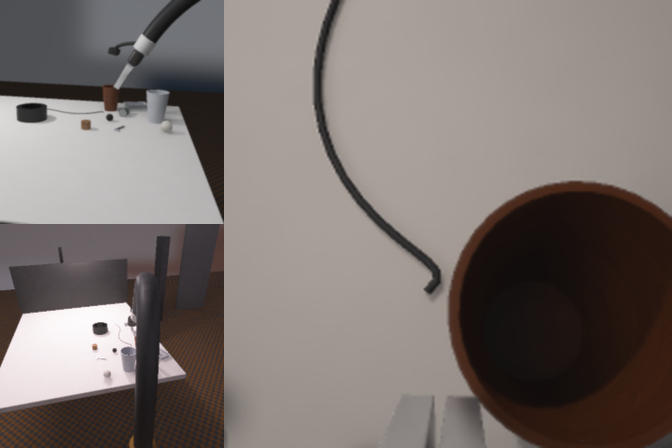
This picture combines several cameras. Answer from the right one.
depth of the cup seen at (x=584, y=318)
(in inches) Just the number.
9
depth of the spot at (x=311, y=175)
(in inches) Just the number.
10
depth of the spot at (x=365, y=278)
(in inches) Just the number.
9
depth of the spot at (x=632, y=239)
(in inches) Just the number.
6
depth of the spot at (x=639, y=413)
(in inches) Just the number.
5
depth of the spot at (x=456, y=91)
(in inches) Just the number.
10
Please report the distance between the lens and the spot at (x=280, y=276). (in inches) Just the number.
9
